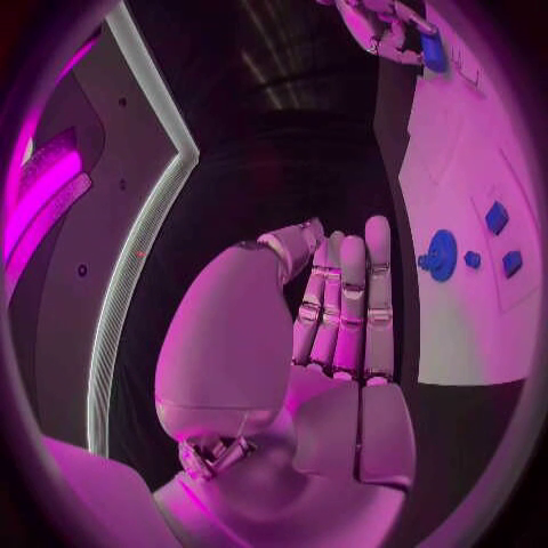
camera range to the spot at (153,206) (metres) = 1.5
